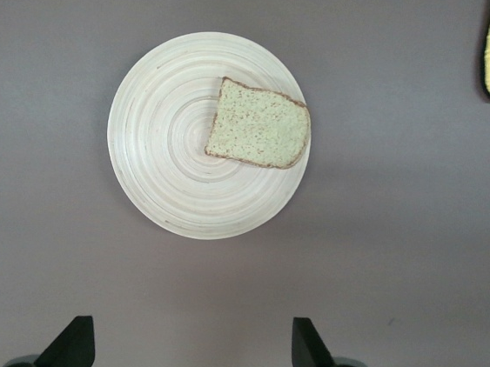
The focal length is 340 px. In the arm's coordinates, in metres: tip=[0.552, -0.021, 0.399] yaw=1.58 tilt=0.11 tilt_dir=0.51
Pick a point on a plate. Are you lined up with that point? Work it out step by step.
Plate: pixel (200, 196)
Spot straight below the gripper: (195, 205)
Offset right in the image ≈ 0.009 m
Offset up in the image ≈ 0.013 m
Image right, in the arm's axes = (cos(yaw), sin(yaw)) = (cos(1.58), sin(1.58)) = (-0.009, 1.000)
Image up, in the arm's axes = (-sin(yaw), cos(yaw)) = (-1.000, -0.009)
Move = offset right * image right + offset up * image up = 0.009 * (-0.009, 1.000) + 0.013 * (-1.000, -0.009) = (-0.013, 0.009) m
New position = tip + move = (0.552, -0.021) + (-0.013, 0.009) = (0.539, -0.012) m
Length of the move = sqrt((-0.013)^2 + 0.009^2) = 0.016 m
Lined up (within 0.02 m)? 0.016 < 0.02, so yes
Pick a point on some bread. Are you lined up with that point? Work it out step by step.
Bread: pixel (260, 128)
Spot straight below the gripper: (195, 205)
Offset right in the image ≈ 0.100 m
Offset up in the image ≈ 0.117 m
Image right, in the arm's axes = (cos(yaw), sin(yaw)) = (cos(1.58), sin(1.58)) = (-0.009, 1.000)
Image up, in the arm's axes = (-sin(yaw), cos(yaw)) = (-1.000, -0.009)
Move = offset right * image right + offset up * image up = 0.100 * (-0.009, 1.000) + 0.117 * (-1.000, -0.009) = (-0.118, 0.099) m
New position = tip + move = (0.552, -0.021) + (-0.118, 0.099) = (0.434, 0.078) m
Length of the move = sqrt((-0.118)^2 + 0.099^2) = 0.154 m
Lined up (within 0.02 m)? 0.154 >= 0.02, so no
